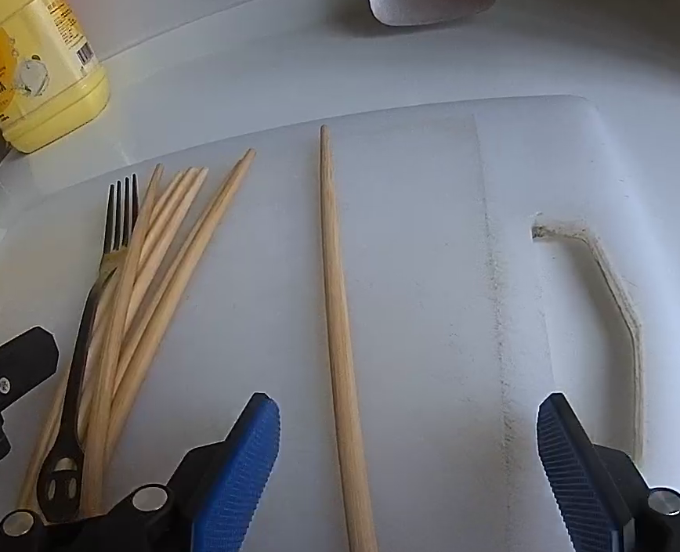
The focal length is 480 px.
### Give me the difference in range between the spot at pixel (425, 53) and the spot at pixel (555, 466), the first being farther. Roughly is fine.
20 cm.

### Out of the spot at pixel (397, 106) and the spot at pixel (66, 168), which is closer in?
The spot at pixel (397, 106).

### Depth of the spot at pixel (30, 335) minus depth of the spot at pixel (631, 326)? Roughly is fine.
2 cm.

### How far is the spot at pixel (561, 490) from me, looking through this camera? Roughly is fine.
9 cm.

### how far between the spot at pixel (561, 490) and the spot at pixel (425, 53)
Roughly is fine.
28 cm.

